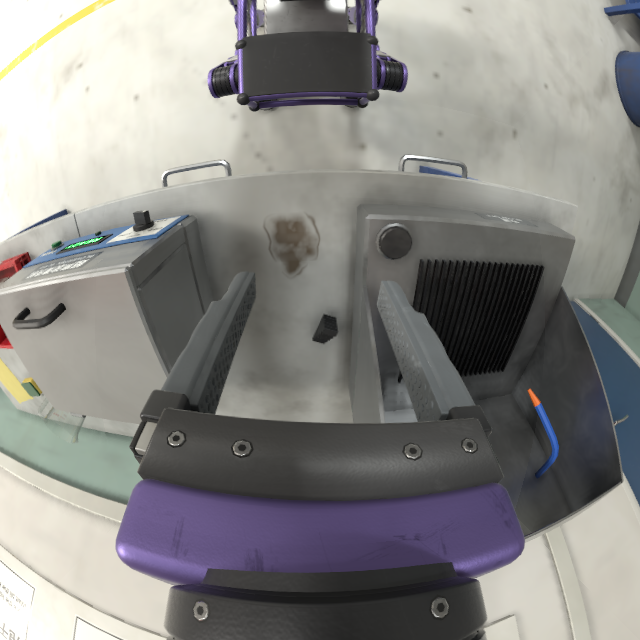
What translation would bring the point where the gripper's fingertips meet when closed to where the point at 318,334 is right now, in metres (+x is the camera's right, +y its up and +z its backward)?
(-0.001, -0.044, -0.346)

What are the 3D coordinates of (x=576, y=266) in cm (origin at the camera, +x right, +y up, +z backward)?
(174.4, 36.4, -137.2)

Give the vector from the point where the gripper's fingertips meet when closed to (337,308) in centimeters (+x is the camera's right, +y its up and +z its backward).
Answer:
(3.3, 0.2, -34.7)

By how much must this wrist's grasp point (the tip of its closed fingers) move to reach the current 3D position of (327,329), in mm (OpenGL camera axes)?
(14, -35, -317)

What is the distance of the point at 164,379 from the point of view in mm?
314

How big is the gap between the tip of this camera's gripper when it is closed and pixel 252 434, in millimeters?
118

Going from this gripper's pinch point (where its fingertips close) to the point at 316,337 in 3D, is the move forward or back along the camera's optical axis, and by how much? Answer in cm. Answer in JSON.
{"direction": "forward", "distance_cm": 36.0}

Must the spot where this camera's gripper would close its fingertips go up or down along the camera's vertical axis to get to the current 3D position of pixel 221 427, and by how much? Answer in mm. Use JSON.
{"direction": "down", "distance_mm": 43}

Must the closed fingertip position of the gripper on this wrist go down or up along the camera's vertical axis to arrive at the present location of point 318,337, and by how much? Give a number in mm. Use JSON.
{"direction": "down", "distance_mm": 50}

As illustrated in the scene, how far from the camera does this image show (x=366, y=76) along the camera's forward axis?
0.486m

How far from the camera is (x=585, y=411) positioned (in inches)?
12.95

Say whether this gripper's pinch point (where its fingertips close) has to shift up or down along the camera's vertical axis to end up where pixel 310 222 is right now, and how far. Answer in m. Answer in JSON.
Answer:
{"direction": "up", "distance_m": 0.132}

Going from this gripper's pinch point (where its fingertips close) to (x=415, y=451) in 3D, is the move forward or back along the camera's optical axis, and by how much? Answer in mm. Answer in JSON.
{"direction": "back", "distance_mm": 111}

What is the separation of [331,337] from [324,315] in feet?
0.138

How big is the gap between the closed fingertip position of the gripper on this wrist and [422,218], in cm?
25.4

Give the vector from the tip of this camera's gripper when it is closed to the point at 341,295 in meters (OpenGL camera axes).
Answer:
(0.039, 0.024, -0.332)

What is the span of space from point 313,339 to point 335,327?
0.064 metres

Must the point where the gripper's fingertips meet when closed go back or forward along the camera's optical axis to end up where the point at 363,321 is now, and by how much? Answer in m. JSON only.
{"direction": "forward", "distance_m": 0.237}

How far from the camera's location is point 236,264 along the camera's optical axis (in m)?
0.459

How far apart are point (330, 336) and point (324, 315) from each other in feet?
0.132
